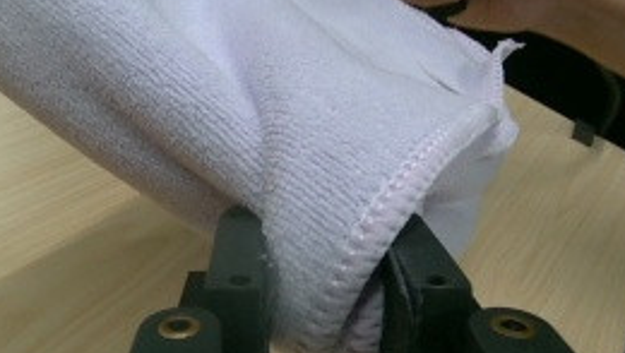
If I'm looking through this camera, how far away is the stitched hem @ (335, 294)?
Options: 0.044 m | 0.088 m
0.088 m
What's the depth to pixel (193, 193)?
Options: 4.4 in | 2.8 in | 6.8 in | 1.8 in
4.4 in
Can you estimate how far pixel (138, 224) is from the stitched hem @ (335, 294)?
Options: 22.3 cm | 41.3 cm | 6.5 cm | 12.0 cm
22.3 cm
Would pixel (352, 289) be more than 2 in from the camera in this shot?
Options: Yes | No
Yes
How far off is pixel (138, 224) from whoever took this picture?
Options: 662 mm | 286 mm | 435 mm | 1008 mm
286 mm
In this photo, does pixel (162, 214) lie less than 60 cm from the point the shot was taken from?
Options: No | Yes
Yes
